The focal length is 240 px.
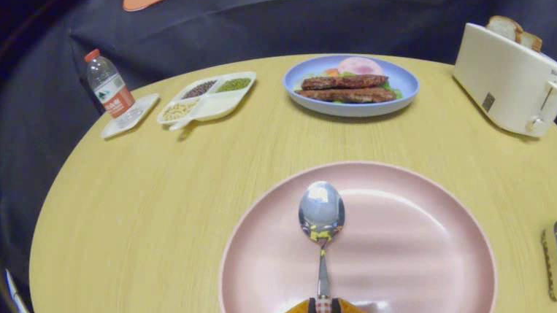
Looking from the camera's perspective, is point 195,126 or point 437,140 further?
point 195,126

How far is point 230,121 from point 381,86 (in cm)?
22.3

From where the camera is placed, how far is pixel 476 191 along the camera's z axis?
0.581 feet

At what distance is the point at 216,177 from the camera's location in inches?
10.16

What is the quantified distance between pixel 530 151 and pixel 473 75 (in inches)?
6.97

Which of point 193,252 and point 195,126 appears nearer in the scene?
point 193,252

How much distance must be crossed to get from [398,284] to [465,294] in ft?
0.191

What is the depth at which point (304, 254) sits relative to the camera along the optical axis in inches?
6.44

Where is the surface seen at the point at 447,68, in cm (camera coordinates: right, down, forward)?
(37.3, -27.5, 42.2)

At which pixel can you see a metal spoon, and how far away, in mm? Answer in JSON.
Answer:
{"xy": [320, 214], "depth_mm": 172}

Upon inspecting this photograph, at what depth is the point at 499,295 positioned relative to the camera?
9.1 cm

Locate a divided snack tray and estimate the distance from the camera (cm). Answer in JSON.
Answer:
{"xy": [208, 100], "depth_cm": 36.8}

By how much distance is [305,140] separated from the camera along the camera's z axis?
0.906 ft

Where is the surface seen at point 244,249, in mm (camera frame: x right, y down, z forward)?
(-28, 77, 162)

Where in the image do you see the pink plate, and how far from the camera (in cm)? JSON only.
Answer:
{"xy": [414, 240], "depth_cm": 15.2}

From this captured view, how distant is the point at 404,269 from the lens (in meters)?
0.136

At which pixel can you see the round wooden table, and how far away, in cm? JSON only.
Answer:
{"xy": [151, 211], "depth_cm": 24.4}

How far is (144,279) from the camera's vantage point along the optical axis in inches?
7.07

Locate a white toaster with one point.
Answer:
(511, 79)

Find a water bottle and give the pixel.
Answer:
[109, 85]

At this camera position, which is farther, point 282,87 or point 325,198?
point 282,87

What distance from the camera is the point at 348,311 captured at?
9.5cm

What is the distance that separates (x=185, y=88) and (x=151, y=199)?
0.941 ft
